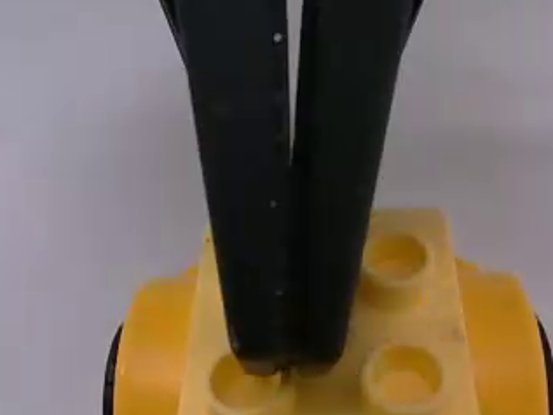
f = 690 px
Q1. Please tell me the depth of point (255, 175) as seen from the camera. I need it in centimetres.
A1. Roughly 5.8cm

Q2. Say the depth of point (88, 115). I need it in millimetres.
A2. Roughly 180mm

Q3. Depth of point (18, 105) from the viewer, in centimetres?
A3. Roughly 18.5cm

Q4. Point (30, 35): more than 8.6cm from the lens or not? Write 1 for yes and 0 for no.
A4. 1

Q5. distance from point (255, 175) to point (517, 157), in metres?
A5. Roughly 0.114m

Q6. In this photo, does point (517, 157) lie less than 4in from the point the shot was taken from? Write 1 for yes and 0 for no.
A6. 0

